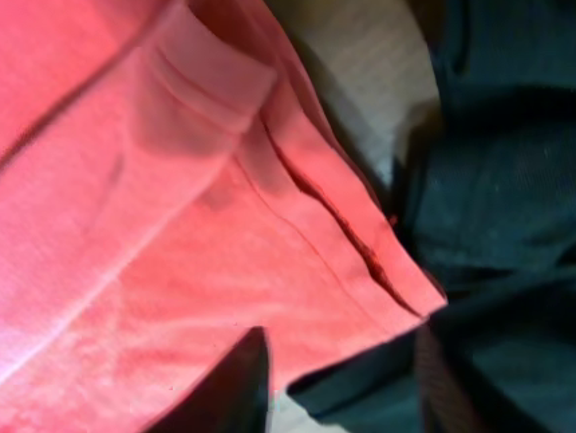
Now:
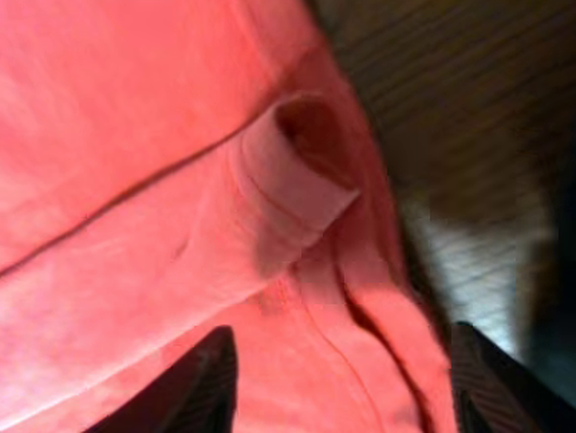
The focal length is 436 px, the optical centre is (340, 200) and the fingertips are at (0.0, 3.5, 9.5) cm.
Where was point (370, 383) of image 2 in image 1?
[323, 247]
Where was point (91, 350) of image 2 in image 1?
[49, 296]
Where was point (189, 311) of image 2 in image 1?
[142, 227]
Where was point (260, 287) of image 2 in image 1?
[208, 182]
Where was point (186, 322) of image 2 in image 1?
[142, 238]
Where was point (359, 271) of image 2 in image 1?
[294, 143]
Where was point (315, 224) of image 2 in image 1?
[247, 107]
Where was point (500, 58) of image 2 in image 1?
out of view
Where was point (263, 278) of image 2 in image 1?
[209, 172]
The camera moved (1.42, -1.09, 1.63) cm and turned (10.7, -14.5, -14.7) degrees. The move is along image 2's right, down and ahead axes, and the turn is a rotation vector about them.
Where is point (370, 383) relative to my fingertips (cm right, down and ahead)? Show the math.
In image 1: (323, 247)
Lens distortion: small
Without the rotation = (323, 247) rotated by (-10.7, 14.5, 14.7) degrees = (412, 342)
Parallax in x = 412 - 370 = 42 px
Pixels from centre = 412 - 340 = 72 px
Depth = (focal length · move right - pixels from centre · move ahead) / parallax = (436 · 1.42 - 72 · 1.63) / 42 = (619.12 - 117.36) / 42 = 501.76 / 42 = 11.9 cm
Right of the camera = (x - centre x) · depth / focal length = (370 - 340) · 11.9 / 436 = 0.8 cm
Down from the camera = (y - centre y) · depth / focal length = (383 - 200) · 11.9 / 436 = 5.0 cm
Offset = (right, down, depth) - fingertips = (0.8, 5.0, 11.9) - (0.0, 3.5, 9.5) = (0.8, 1.5, 2.4) cm
Is that point where the fingertips would close? no
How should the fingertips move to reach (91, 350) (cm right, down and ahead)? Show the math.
In image 1: (49, 296)
Lens distortion: small
Without the rotation = (49, 296) rotated by (-10.7, 14.5, 14.7) degrees = (157, 308)
Parallax in x = 157 - 91 = 66 px
Pixels from centre = 157 - 340 = -183 px
Depth = (focal length · move right - pixels from centre · move ahead) / parallax = (436 · 1.42 - (-183) · 1.63) / 66 = (619.12 - (-298.29)) / 66 = 917.41 / 66 = 13.9 cm
Right of the camera = (x - centre x) · depth / focal length = (91 - 340) · 13.9 / 436 = -7.9 cm
Down from the camera = (y - centre y) · depth / focal length = (350 - 200) · 13.9 / 436 = 4.8 cm
Offset = (right, down, depth) - fingertips = (-7.9, 4.8, 13.9) - (0.0, 3.5, 9.5) = (-7.9, 1.3, 4.4) cm
Is that point where the fingertips would close? no
